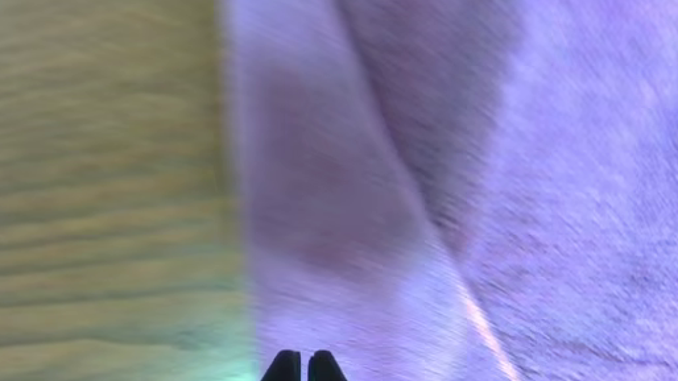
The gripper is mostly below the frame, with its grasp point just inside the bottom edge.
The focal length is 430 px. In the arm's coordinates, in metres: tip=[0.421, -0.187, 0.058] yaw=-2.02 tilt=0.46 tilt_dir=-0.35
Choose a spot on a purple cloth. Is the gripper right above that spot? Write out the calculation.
Purple cloth: at (475, 120)
Where the gripper would land: (307, 310)
Gap right in the image: about 0.058 m
Gap up in the image: about 0.070 m
Image right, in the arm's axes = (cos(yaw), sin(yaw)) = (cos(-2.02), sin(-2.02)) = (-0.434, -0.901)
Image up, in the arm's axes = (-sin(yaw), cos(yaw)) = (0.901, -0.434)
Move = gap right * image right + gap up * image up = 0.058 * (-0.434, -0.901) + 0.070 * (0.901, -0.434) = (0.038, -0.083) m
Goal = tip + move = (0.421, -0.187) + (0.038, -0.083) = (0.459, -0.270) m
Distance to move = sqrt(0.038^2 + (-0.083)^2) = 0.091 m
Lined up (within 0.02 m)? 0.091 >= 0.02, so no
